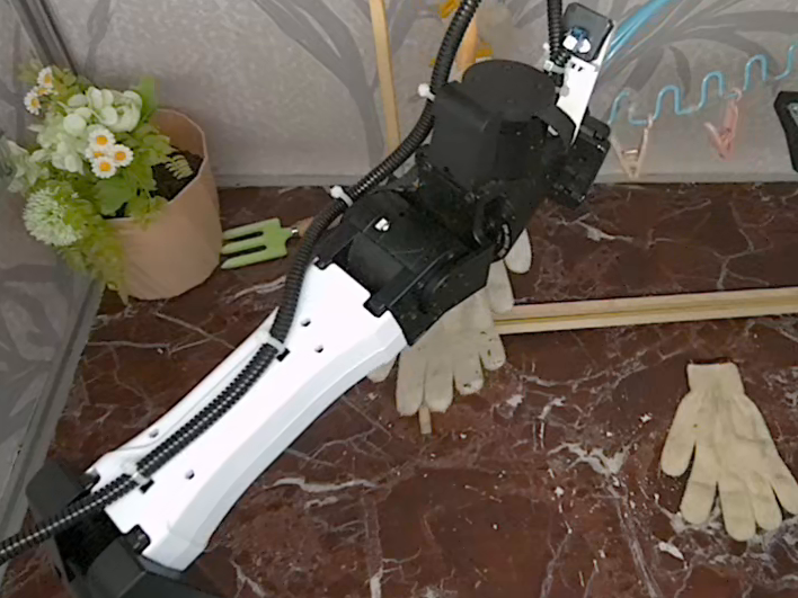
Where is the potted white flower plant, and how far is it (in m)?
(126, 183), 0.888 m
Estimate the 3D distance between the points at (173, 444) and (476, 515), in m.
0.537
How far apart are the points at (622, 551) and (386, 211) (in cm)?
55.8
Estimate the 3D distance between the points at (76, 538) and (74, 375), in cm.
61.8
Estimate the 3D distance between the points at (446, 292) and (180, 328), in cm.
68.3
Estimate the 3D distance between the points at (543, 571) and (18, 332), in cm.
69.9
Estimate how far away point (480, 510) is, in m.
0.917
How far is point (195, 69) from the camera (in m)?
1.118
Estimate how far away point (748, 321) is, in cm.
107.5
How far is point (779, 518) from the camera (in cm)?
90.5
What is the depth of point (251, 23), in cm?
106.5
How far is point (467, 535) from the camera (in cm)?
89.8
